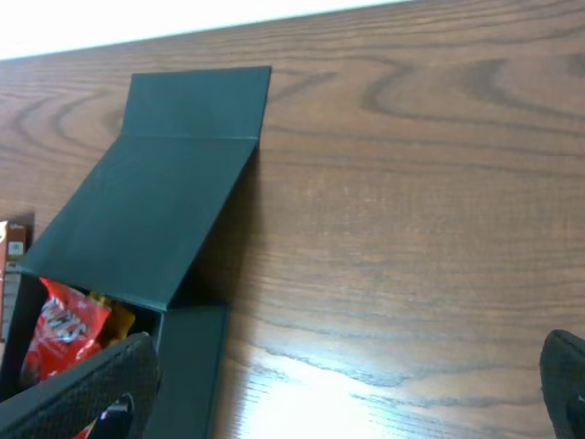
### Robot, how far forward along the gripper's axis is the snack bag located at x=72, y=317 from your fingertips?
Close to 219 millimeters.

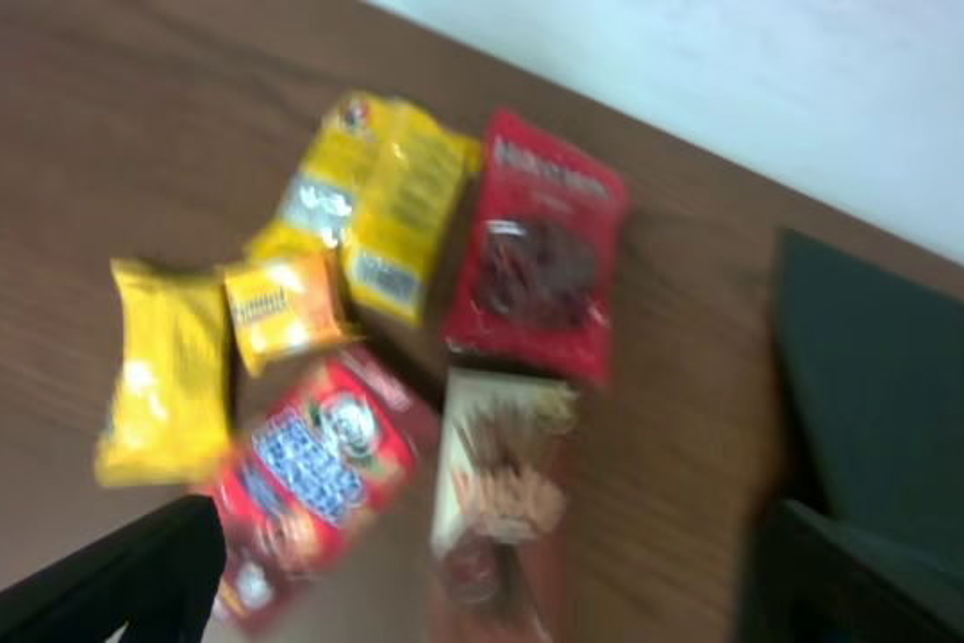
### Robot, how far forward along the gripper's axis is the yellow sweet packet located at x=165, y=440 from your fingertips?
Close to 172 millimeters.

